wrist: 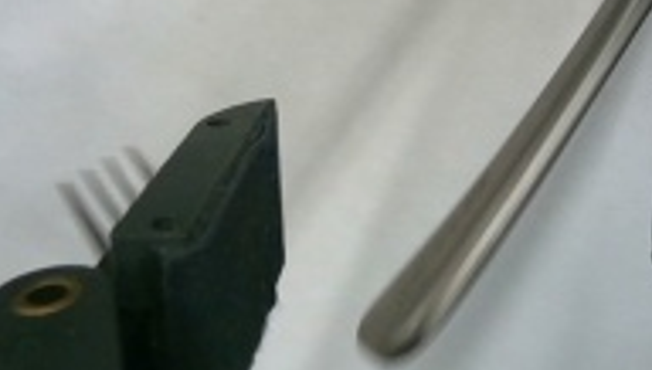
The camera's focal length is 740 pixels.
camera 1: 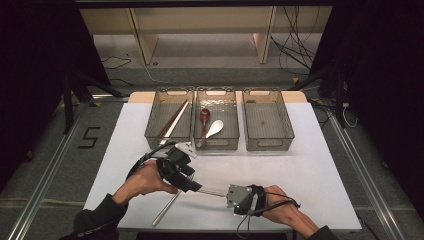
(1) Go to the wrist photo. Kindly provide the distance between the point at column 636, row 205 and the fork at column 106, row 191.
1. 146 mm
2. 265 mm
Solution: 1. 146 mm
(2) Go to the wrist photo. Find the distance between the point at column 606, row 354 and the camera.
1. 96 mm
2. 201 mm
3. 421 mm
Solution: 2. 201 mm
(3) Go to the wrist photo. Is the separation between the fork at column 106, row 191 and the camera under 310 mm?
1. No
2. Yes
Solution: 2. Yes
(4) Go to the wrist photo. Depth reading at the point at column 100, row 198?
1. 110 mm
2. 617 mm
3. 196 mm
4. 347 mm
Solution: 3. 196 mm
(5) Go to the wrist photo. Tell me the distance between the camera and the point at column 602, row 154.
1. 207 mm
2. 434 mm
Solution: 1. 207 mm
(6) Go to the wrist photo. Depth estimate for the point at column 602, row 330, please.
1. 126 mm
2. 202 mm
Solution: 2. 202 mm
